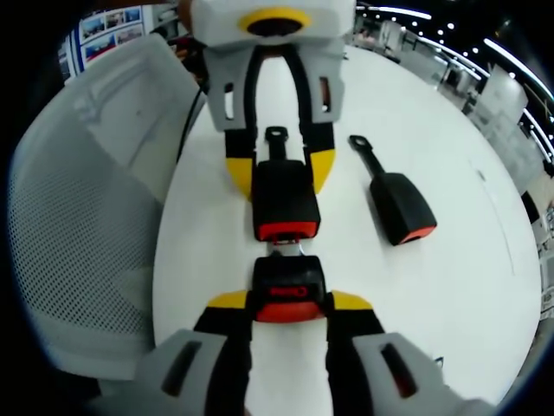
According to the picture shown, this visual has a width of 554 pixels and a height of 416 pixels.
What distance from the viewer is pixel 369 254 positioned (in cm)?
14.7

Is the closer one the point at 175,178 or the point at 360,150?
the point at 175,178

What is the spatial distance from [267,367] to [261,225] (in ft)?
0.357

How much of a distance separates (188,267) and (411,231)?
19.0 centimetres

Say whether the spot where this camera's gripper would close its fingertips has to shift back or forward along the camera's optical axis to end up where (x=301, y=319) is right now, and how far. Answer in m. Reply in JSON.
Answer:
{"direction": "back", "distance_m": 0.021}

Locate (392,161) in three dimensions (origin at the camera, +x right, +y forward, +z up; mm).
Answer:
(148, 211, 69)

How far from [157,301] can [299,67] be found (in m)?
0.211

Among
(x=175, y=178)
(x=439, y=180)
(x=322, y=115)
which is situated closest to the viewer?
(x=322, y=115)

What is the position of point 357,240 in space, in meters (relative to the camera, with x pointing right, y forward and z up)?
(0.065, 0.153, -0.025)

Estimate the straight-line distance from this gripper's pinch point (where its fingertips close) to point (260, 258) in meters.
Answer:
0.035

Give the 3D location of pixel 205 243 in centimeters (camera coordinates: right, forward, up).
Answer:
(-6.7, 14.6, -2.7)

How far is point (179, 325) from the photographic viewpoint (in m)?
0.110

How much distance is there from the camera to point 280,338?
11.2 centimetres

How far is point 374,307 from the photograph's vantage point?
0.123m

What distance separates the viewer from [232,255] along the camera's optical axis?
0.143 m

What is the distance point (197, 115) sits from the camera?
257 mm

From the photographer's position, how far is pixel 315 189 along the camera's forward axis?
0.509 ft

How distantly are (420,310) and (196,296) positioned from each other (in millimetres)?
199

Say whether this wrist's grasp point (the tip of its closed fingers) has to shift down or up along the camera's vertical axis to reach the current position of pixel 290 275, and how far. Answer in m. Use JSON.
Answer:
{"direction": "up", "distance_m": 0.021}

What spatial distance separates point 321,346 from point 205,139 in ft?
0.854

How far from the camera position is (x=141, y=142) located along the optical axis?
15.8 centimetres

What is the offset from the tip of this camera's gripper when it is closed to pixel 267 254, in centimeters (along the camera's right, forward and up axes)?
(-1.7, 1.9, 2.8)

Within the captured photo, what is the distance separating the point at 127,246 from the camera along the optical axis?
4.94 inches

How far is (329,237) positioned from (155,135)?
9.48 inches

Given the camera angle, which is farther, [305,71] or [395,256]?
[395,256]

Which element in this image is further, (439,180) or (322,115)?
(439,180)

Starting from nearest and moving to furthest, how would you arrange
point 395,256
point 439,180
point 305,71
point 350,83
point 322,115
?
point 305,71 < point 322,115 < point 395,256 < point 439,180 < point 350,83
